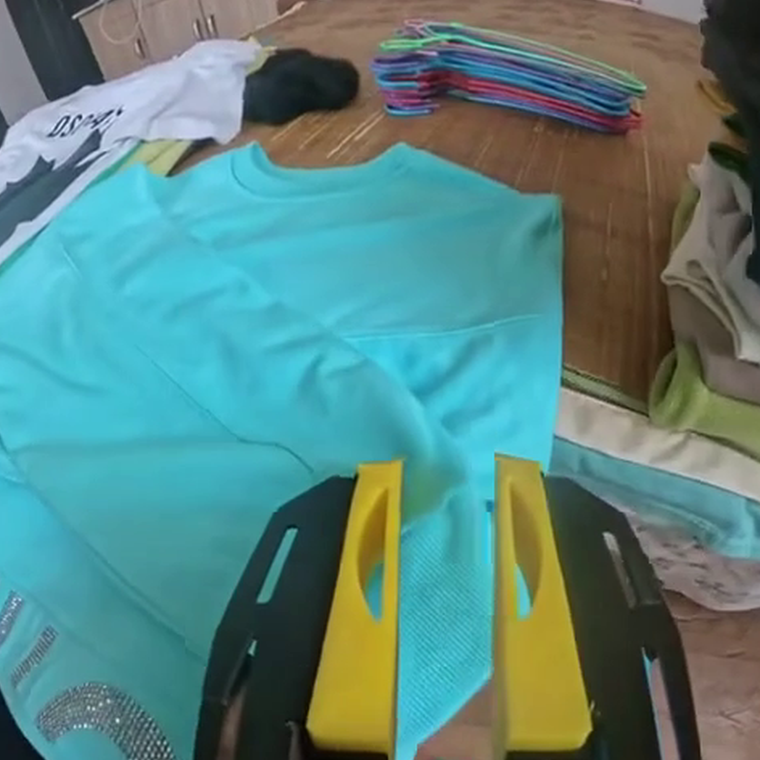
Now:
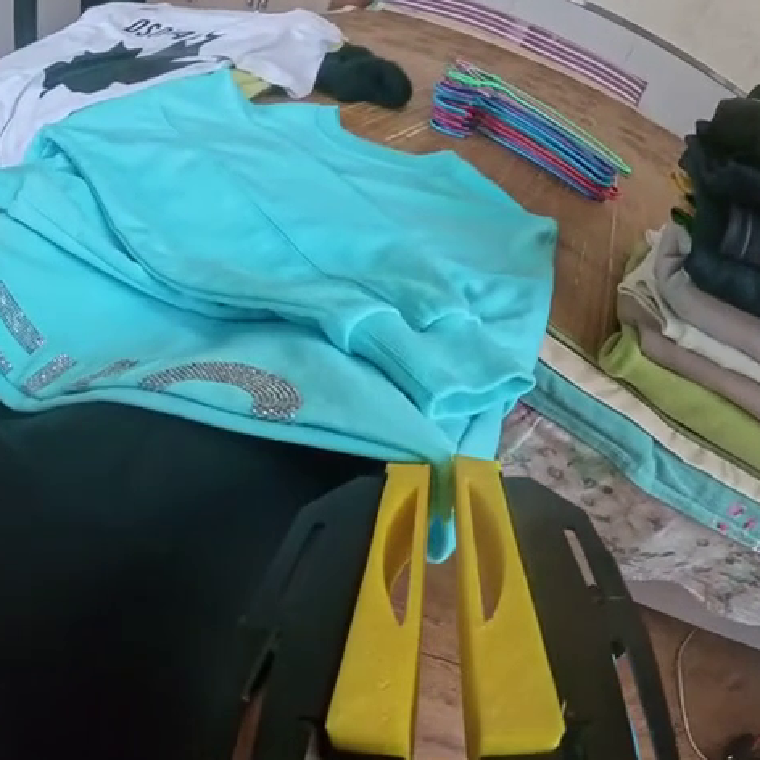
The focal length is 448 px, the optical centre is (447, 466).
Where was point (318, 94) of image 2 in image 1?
[248, 128]
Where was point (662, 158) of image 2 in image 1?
[687, 53]
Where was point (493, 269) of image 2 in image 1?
[473, 318]
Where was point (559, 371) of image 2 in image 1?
[591, 444]
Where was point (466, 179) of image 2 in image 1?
[432, 174]
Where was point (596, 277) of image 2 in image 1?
[633, 256]
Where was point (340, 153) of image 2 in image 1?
[266, 207]
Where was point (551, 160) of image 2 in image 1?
[544, 103]
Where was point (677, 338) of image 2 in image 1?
out of view
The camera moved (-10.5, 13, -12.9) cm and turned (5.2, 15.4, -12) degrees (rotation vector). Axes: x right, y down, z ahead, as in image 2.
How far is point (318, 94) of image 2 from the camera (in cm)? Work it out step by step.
Match in image 1: (248, 128)
Lens distortion: too large to triangulate
Depth by eye ≈ 64.8 cm
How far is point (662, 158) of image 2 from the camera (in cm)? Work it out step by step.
Match in image 1: (687, 53)
Lens distortion: too large to triangulate
Depth by eye ≈ 129.4 cm
